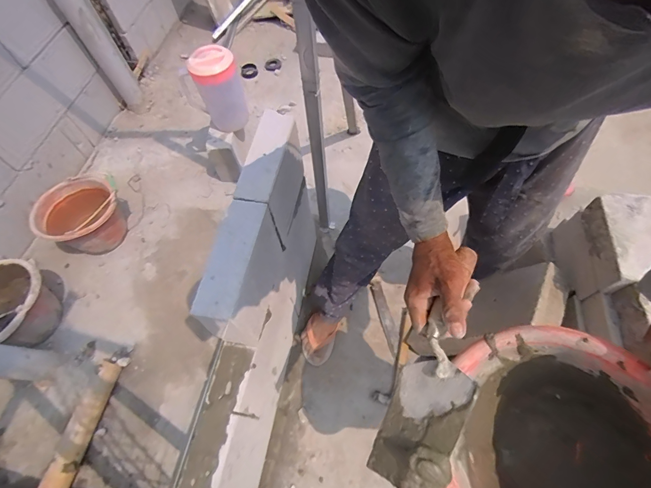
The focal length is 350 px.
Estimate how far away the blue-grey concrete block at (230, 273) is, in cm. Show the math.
Edge pixels: (267, 205), (220, 338)
Actual size ≈ 28.8 cm
Size in the image = √((267 − 220)² + (338 − 205)²) = 141 px
Distance from the camera = focal length × actual size ÷ size in the image = 350 × 28.8 ÷ 141 = 71.5 cm
